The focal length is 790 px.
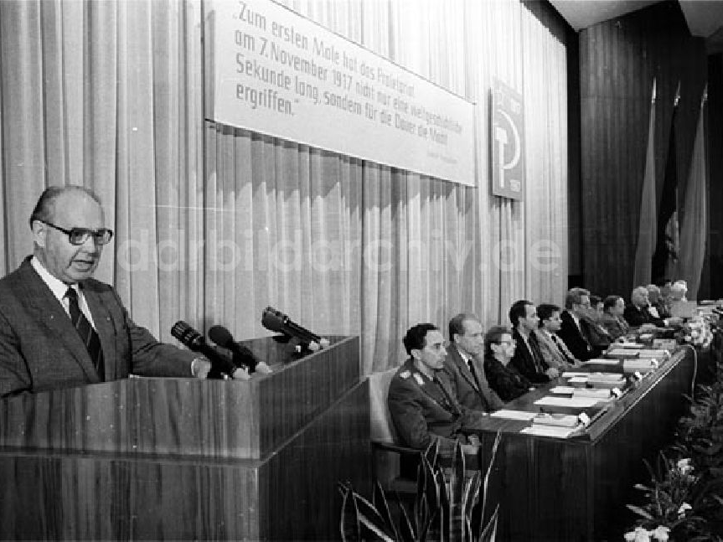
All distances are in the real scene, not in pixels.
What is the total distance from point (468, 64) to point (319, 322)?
10.4 ft

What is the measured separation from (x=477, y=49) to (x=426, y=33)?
47.8 inches

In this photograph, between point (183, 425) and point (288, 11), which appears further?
point (288, 11)

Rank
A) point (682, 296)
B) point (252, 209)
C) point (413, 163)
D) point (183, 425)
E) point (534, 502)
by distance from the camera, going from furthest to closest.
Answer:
point (682, 296) > point (413, 163) > point (252, 209) > point (534, 502) > point (183, 425)

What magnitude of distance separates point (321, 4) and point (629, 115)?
7507 millimetres

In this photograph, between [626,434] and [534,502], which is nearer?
[534,502]

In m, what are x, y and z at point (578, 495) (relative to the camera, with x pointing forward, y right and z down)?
(2.45, 0.67, 0.70)

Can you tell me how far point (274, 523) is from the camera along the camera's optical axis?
4.98 ft

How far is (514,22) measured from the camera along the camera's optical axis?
26.1ft

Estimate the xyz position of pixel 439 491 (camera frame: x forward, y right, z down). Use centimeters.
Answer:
(199, 20, 56)

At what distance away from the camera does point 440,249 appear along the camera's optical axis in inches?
238

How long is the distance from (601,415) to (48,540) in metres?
2.11

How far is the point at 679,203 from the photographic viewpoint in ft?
35.1

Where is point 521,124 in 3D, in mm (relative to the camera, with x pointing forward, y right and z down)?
(7882, 1600, -1466)

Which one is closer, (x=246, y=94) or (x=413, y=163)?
(x=246, y=94)

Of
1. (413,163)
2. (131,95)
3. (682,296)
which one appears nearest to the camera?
(131,95)

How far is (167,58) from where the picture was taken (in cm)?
323

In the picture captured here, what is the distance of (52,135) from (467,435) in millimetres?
2386

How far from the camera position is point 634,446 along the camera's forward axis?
3.29 m

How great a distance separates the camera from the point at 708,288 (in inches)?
412

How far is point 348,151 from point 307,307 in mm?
855

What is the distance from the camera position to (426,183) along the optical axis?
19.1 ft

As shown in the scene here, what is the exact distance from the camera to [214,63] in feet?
10.0
